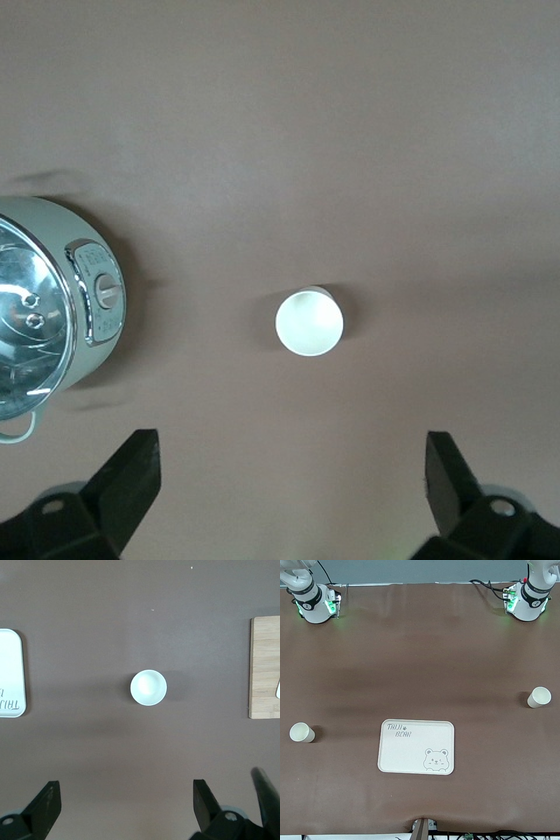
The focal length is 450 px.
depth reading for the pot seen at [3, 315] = 58 centimetres
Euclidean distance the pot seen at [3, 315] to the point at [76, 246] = 15 centimetres
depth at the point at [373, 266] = 58 centimetres
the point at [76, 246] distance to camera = 52 centimetres
